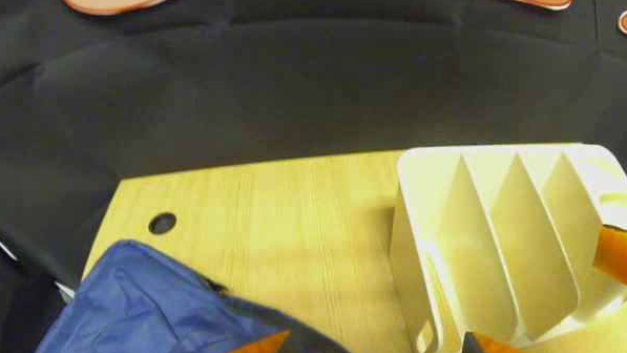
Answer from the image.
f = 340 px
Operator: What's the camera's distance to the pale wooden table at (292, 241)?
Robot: It's 538 mm away.
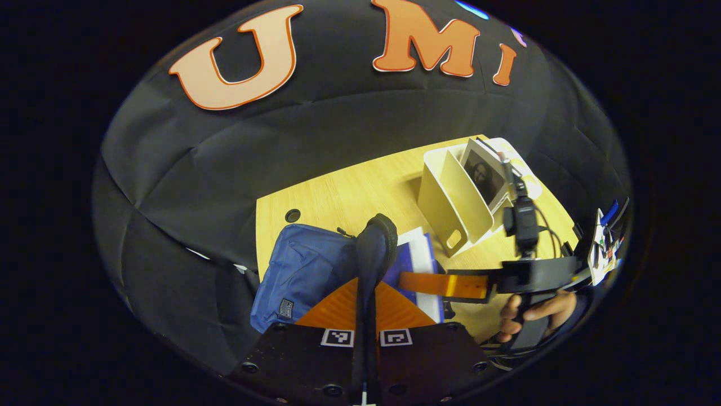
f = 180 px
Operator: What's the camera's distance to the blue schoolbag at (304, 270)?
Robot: It's 360 mm away.
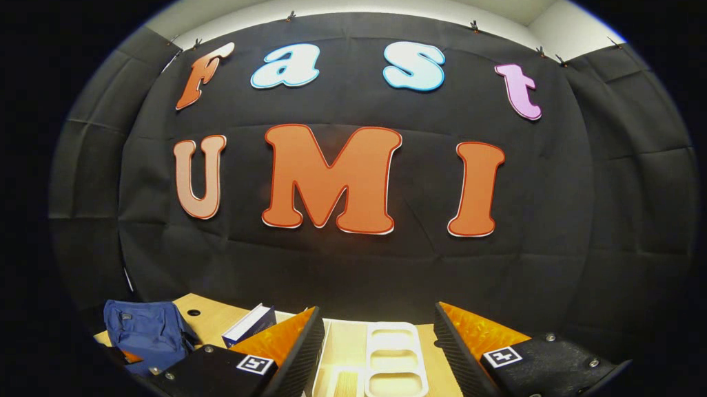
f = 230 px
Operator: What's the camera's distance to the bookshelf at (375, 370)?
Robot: It's 268 mm away.
